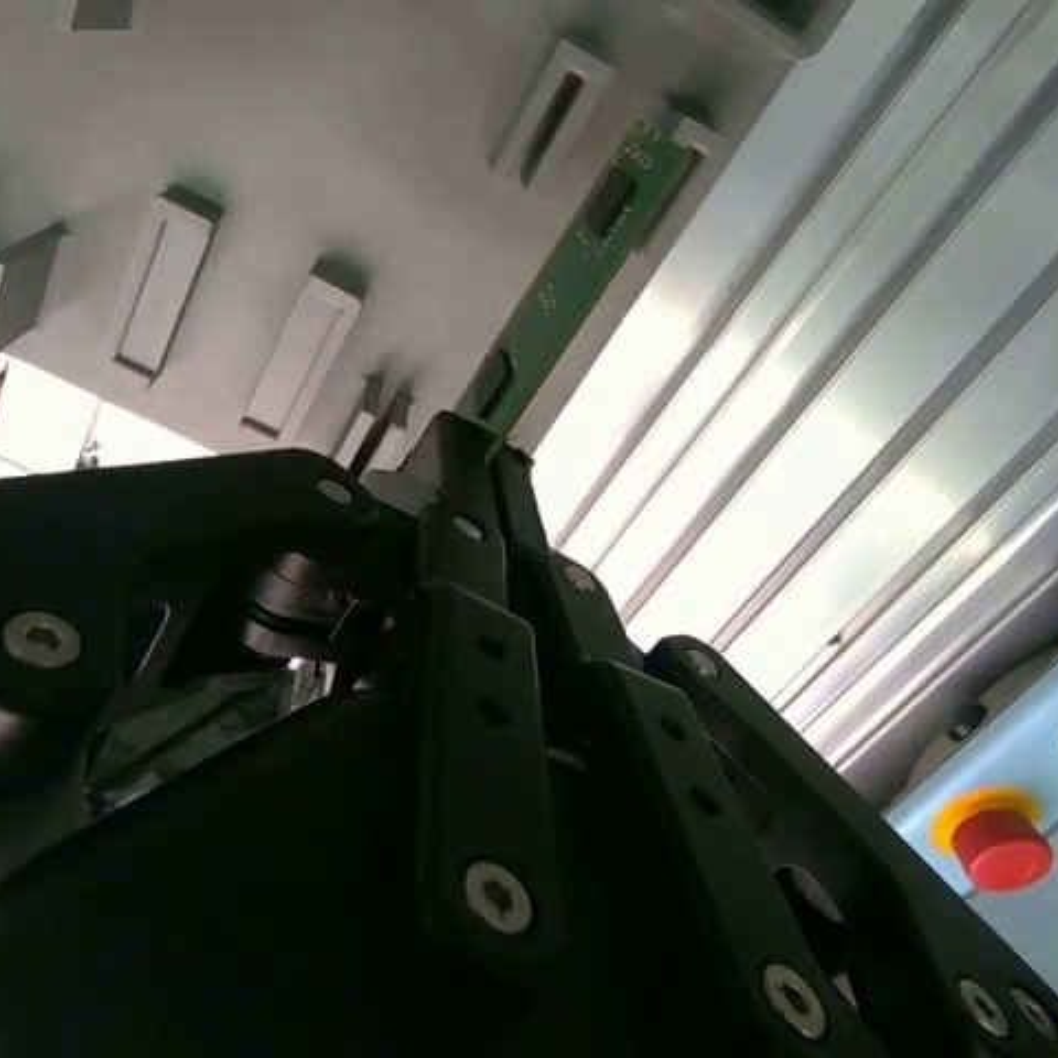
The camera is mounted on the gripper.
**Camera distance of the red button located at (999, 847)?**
299 mm

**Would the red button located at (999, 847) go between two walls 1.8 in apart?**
Yes

